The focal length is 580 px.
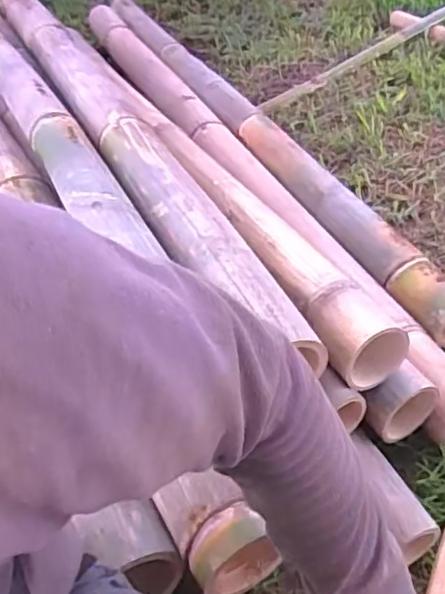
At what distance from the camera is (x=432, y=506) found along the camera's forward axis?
648mm

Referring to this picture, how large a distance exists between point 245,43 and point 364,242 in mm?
1082

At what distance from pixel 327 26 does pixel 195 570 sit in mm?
1716

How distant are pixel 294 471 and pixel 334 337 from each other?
0.269 meters

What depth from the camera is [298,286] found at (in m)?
0.673

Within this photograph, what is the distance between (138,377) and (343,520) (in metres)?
0.226

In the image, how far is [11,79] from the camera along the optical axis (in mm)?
1110

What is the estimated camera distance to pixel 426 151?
45.47 inches

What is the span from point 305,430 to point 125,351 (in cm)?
16.8

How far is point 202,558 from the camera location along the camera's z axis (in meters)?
0.469

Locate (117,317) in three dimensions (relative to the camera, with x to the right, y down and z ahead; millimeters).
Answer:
(-33, 7, 205)

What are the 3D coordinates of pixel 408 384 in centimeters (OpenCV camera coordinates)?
(21.5, 10.1, 63.6)

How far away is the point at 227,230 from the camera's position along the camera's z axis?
0.694 m

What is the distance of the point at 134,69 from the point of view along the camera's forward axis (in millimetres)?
1744

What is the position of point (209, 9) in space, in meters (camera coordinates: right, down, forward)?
(-0.026, -0.970, 2.014)

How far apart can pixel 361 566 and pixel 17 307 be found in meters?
0.320

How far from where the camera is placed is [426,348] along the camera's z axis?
2.396ft

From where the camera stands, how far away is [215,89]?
1387 millimetres
